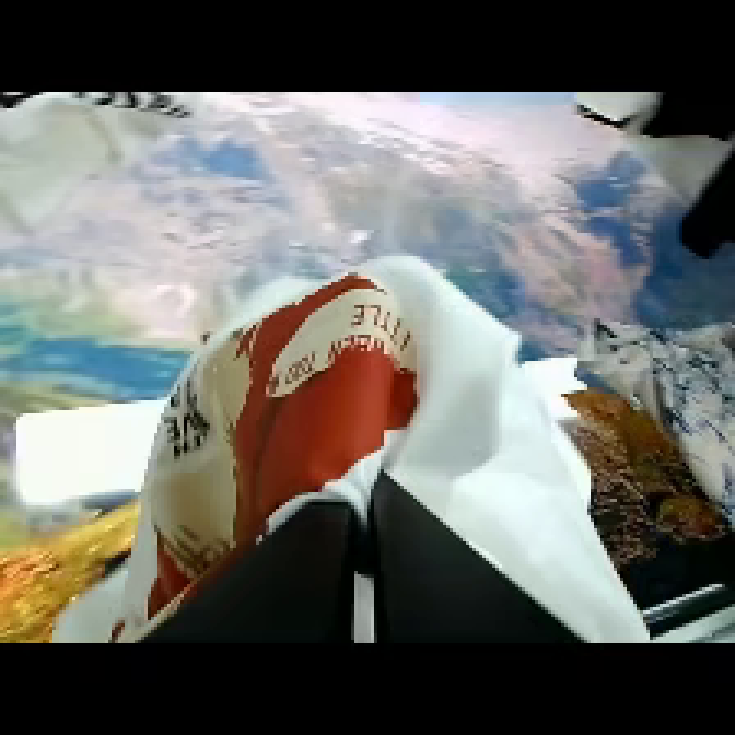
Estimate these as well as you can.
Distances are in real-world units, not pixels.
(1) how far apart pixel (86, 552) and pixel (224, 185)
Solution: ~13.8 inches
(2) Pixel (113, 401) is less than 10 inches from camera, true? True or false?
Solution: false
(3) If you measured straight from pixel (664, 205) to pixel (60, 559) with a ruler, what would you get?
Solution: ~31.4 inches
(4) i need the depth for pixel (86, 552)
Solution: ~20.2 inches
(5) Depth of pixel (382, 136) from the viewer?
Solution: ~32.1 inches
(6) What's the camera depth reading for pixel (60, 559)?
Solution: ~20.0 inches
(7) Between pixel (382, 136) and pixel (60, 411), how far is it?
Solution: ~17.7 inches
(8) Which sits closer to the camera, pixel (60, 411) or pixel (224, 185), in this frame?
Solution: pixel (60, 411)
